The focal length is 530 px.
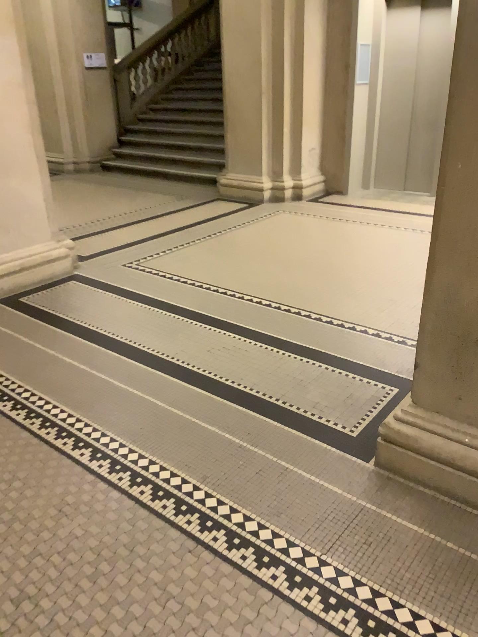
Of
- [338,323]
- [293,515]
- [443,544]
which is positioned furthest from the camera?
[338,323]

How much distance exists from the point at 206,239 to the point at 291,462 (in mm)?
2912

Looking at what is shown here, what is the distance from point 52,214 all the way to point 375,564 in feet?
12.7

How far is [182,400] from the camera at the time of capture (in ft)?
8.65

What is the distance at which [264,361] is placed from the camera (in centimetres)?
296

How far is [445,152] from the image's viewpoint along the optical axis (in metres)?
1.65

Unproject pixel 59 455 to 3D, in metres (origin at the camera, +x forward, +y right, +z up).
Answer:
(2.25, -0.76, -0.61)

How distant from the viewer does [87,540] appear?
1.84 m

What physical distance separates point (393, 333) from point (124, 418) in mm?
1671

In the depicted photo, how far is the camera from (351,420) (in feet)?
7.99

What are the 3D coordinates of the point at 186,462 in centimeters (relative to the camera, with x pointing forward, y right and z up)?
(219, -21, -62)

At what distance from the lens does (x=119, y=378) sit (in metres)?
2.84

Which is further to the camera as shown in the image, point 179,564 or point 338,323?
point 338,323

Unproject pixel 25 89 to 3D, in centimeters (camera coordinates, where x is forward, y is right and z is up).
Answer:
(390, -157, 164)

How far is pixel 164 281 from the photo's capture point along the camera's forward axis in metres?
4.08

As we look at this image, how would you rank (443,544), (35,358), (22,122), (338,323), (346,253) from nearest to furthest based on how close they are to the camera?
(443,544)
(35,358)
(338,323)
(22,122)
(346,253)

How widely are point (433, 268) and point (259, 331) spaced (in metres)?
1.65

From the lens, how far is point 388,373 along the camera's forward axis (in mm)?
2758

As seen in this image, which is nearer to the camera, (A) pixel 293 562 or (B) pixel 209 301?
(A) pixel 293 562

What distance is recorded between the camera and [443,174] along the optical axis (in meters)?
1.67

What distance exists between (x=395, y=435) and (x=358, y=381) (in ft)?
2.17

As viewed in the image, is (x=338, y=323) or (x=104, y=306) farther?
(x=104, y=306)

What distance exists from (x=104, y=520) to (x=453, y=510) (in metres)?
1.26
